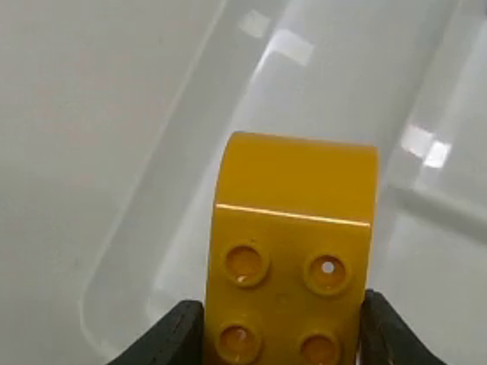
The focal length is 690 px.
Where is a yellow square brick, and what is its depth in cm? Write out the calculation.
Pixel: (294, 199)
Endpoints: (208, 268), (364, 286)
Size in the image = √((364 − 208)² + (286 − 268)²) = 157 px
Real size ≈ 3.0 cm
Distance = focal length × real size ÷ size in the image = 690 × 3.0 ÷ 157 = 13.2 cm
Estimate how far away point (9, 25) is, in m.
0.36
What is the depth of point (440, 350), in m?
0.26
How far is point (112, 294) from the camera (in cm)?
28.5
